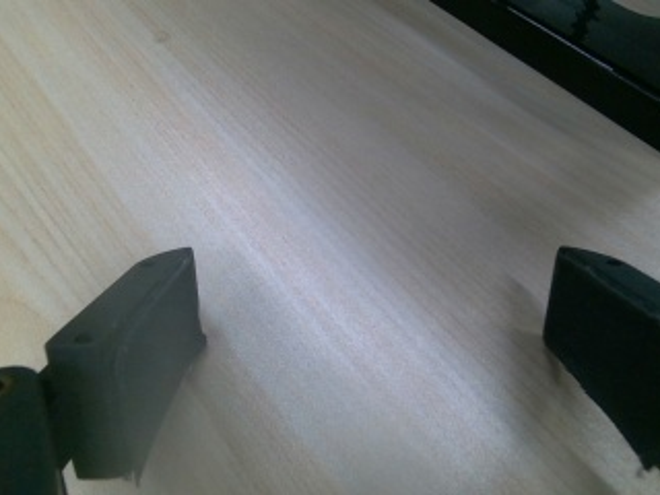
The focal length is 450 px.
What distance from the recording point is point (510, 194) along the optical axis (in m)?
0.12

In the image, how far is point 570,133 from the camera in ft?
0.43

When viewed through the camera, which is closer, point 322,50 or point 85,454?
point 85,454

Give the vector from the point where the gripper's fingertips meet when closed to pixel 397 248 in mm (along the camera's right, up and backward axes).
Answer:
(7, 6, -1)

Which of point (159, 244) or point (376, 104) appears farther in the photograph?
point (376, 104)

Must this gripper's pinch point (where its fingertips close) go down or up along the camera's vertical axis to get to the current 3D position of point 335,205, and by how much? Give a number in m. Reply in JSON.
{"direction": "up", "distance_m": 0.018}

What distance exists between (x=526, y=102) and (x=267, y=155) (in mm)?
81

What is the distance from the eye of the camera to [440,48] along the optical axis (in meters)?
0.15

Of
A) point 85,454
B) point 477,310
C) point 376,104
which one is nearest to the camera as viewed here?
point 85,454

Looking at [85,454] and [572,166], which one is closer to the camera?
[85,454]

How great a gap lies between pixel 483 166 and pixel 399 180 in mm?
24

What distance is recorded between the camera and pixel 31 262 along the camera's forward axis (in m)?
0.11

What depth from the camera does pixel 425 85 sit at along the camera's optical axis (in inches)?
5.54

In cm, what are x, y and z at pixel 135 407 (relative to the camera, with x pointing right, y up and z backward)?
(-2.8, -2.3, -6.5)

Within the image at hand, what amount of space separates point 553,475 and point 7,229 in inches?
5.61

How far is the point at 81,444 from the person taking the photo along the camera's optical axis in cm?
6.1

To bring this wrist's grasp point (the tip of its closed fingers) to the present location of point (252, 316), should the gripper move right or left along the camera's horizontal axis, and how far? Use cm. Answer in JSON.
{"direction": "left", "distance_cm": 2.8}

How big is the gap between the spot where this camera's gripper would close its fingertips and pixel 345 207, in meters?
0.02

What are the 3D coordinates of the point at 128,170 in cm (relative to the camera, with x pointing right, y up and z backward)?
(-5.7, 2.2, -12.8)

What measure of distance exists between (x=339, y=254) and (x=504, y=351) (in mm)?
45

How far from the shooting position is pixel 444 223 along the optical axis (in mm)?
116

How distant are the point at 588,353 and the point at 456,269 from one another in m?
0.04

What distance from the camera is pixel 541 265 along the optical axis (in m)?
0.11

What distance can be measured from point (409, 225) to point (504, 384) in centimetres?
4.4

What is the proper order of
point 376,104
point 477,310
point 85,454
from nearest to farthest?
point 85,454, point 477,310, point 376,104

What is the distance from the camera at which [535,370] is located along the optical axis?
9.8cm

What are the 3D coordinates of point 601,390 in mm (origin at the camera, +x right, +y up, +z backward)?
(46, -24, -75)
